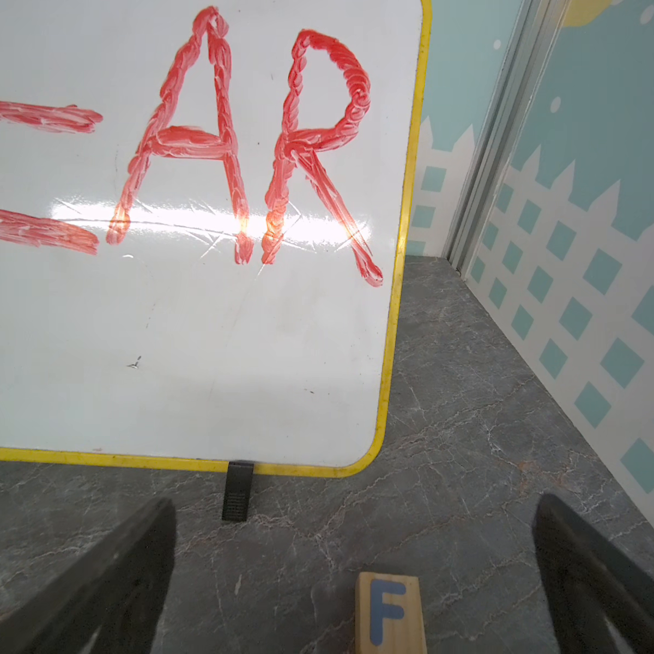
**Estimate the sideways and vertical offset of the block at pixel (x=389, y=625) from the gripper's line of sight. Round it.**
Right: 0.02 m and down: 0.10 m.

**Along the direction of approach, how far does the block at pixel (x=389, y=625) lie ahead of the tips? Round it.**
0.03 m.

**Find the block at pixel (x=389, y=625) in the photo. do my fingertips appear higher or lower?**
Higher.

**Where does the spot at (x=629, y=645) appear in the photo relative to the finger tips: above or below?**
Below.

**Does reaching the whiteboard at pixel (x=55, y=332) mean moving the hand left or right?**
Left.

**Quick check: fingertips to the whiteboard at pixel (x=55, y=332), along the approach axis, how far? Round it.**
0.11 m.

